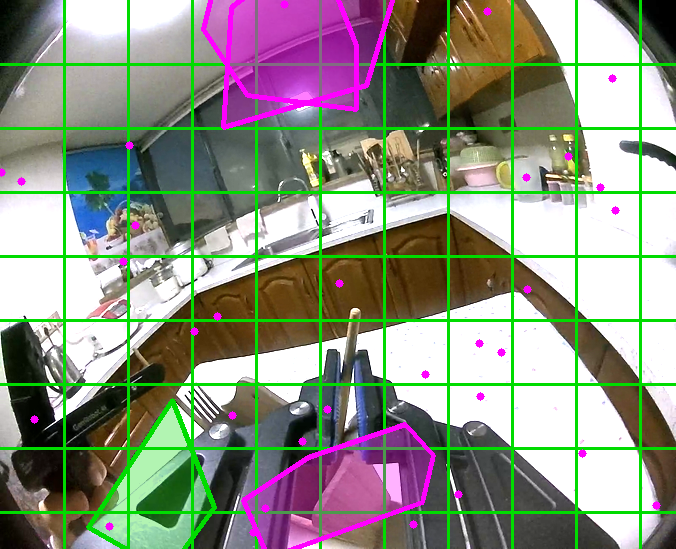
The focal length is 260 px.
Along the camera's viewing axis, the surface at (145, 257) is 1656 mm out.
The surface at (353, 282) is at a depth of 1229 mm.
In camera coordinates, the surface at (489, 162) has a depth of 1105 mm.
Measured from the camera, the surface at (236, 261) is 1640 mm away.
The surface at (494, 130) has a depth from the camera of 1144 mm.
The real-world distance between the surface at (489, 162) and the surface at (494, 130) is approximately 316 mm.
